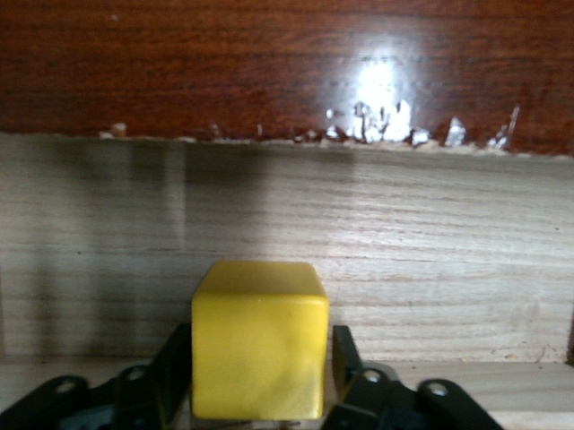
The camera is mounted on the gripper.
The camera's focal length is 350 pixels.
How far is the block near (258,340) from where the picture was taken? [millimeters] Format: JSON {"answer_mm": 125}
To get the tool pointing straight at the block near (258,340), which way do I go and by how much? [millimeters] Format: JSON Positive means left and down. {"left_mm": 1, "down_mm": -19}
